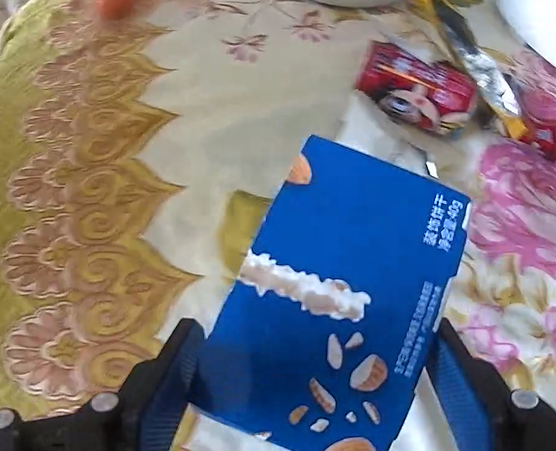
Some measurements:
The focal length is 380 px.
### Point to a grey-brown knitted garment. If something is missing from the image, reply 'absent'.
absent

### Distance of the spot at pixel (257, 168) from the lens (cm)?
24.2 cm

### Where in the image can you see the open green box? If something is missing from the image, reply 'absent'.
absent

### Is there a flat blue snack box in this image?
Yes

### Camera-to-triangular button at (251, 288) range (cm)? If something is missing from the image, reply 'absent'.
absent

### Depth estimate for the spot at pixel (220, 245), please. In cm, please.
21.7 cm

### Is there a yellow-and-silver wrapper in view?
Yes

